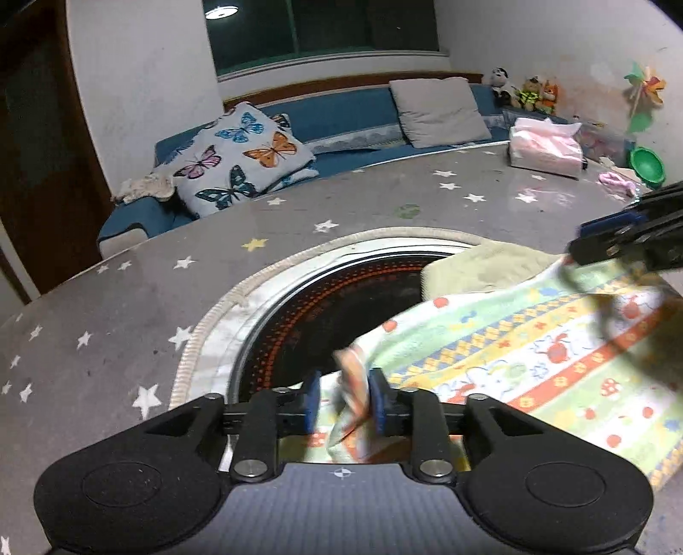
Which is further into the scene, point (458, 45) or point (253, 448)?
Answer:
point (458, 45)
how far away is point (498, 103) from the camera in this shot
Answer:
about 1.80 meters
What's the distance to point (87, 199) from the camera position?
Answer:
about 1.37 meters
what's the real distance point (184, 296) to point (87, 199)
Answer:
about 1.90 meters
